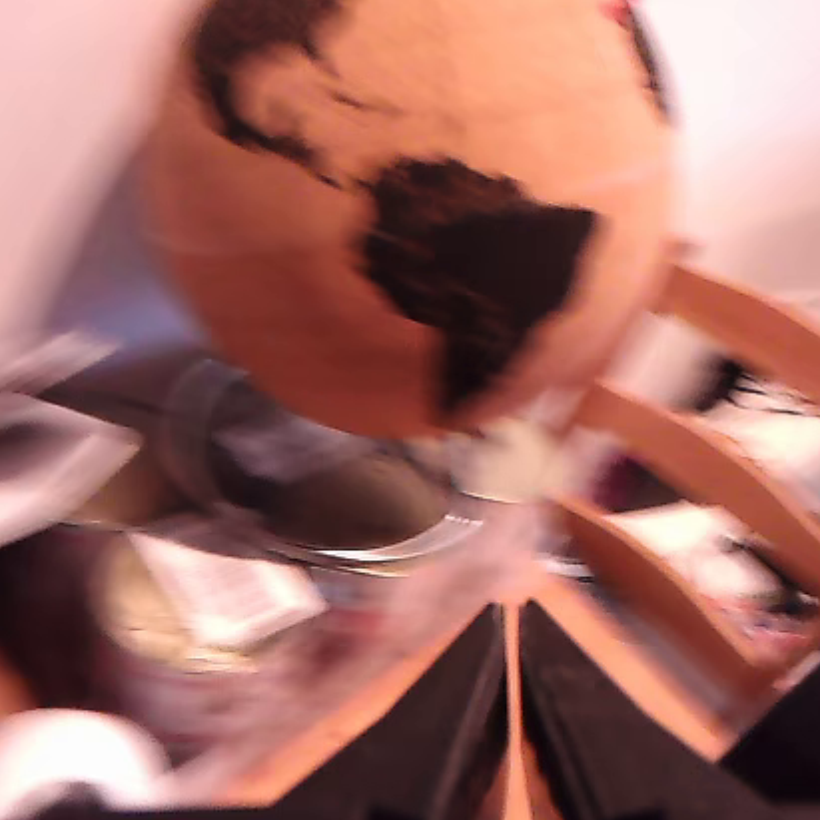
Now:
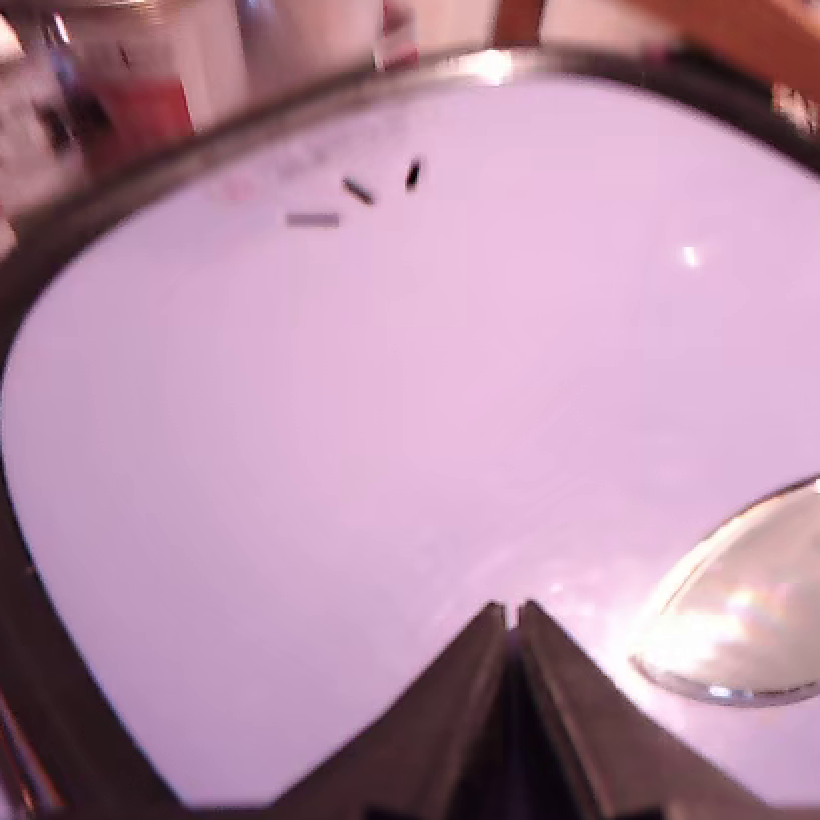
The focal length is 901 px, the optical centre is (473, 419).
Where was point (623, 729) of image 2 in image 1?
on the gripper
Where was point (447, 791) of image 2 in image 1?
on the gripper
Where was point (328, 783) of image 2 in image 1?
on the gripper
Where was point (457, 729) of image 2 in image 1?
on the gripper
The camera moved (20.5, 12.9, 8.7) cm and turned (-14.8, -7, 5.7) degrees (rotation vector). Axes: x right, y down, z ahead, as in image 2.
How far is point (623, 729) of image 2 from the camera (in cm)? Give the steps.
Match in image 1: it moves with the camera, so can't triangulate
Estimated depth ≈ 9.2 cm
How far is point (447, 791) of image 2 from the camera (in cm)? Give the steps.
Match in image 1: it moves with the camera, so can't triangulate
Estimated depth ≈ 8.3 cm
